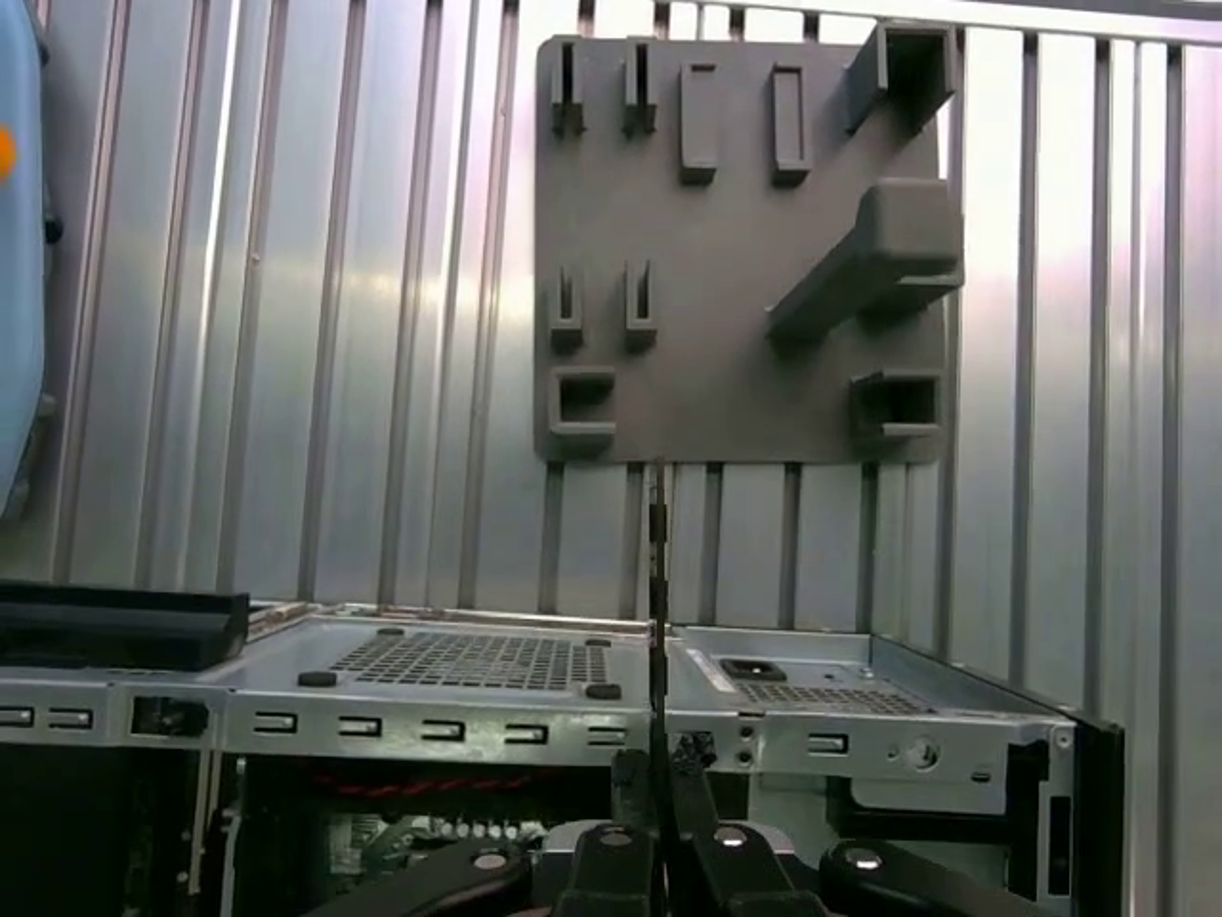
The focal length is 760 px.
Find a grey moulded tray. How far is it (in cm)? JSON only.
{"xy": [749, 224], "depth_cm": 38.0}
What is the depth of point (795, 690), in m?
0.300
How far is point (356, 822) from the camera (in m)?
0.350
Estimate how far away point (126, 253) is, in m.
0.373
